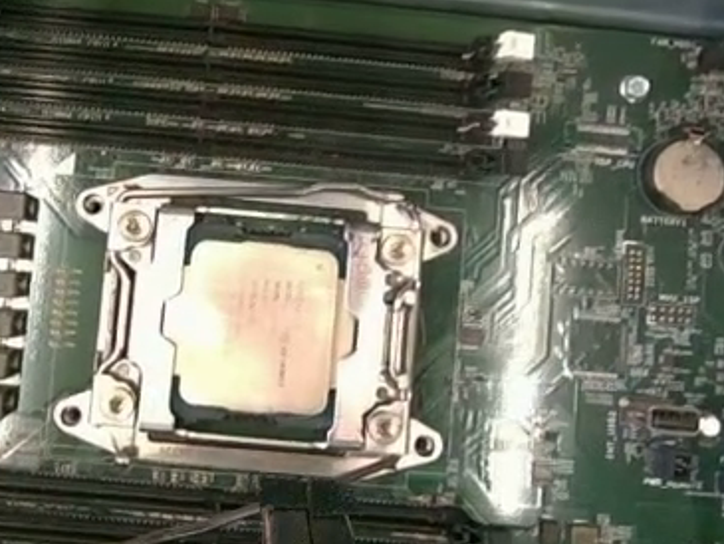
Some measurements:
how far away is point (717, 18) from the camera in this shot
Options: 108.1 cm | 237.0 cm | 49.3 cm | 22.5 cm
22.5 cm
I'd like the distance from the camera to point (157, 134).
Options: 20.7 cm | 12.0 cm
20.7 cm
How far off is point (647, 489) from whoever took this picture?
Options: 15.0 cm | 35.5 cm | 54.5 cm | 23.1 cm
23.1 cm
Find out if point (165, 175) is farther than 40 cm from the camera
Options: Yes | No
No
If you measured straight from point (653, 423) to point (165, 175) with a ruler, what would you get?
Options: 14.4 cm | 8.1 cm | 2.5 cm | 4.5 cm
14.4 cm
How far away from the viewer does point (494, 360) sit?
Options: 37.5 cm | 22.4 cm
22.4 cm
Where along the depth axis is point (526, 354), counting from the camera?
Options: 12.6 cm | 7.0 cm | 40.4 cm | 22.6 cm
22.6 cm
